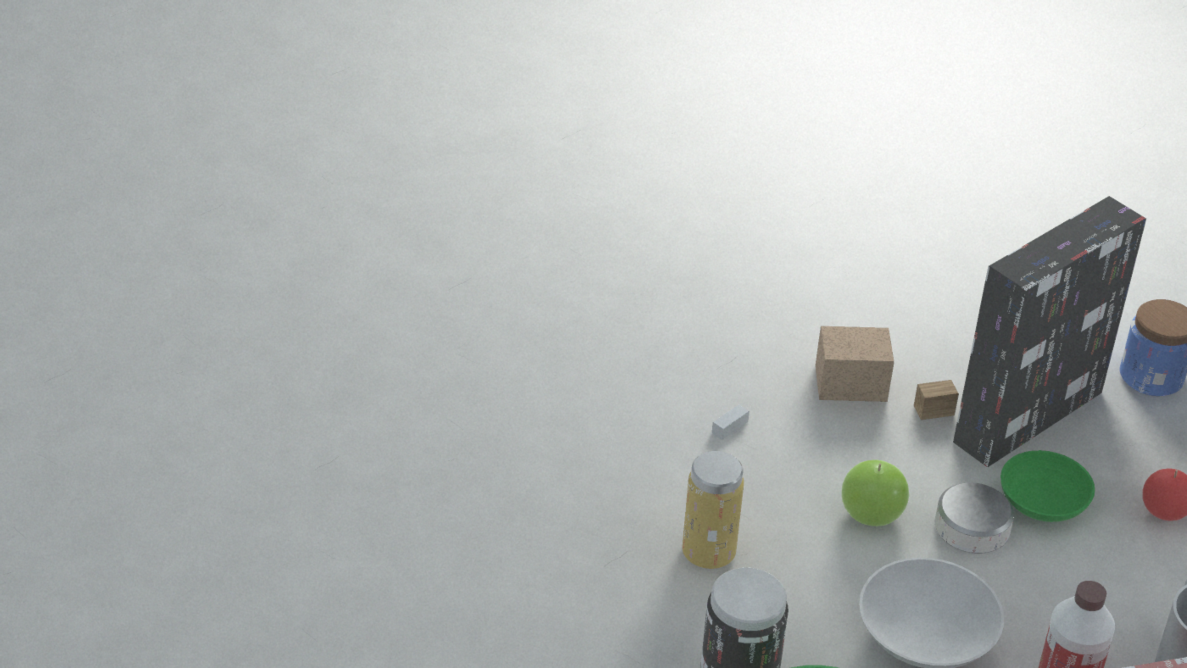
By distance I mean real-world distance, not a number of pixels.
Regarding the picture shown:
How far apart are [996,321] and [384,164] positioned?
925mm

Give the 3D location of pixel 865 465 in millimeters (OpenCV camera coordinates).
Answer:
(304, 148, 2420)

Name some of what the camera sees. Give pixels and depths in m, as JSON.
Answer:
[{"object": "jar", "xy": [745, 620], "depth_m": 2.165}, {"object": "box", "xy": [1047, 329], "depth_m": 2.432}]

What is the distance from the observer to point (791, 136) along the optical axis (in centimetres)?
301.2

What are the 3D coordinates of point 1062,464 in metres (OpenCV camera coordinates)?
(0.542, 0.150, 2.498)

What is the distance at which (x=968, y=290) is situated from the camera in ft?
9.084

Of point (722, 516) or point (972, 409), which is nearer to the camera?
point (722, 516)

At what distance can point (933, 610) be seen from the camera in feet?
7.684

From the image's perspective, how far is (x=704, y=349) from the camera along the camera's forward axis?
2662 millimetres

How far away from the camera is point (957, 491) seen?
8.004ft

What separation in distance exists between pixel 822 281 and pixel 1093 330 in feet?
1.280

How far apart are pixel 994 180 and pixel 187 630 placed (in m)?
1.291

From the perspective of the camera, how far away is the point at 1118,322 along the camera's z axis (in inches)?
100.44

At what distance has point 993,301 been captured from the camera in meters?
2.394

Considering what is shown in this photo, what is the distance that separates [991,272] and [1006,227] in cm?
51.4

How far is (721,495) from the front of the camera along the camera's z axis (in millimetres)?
2307

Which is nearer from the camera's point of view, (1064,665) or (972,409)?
(1064,665)

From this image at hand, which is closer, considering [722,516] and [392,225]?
[722,516]
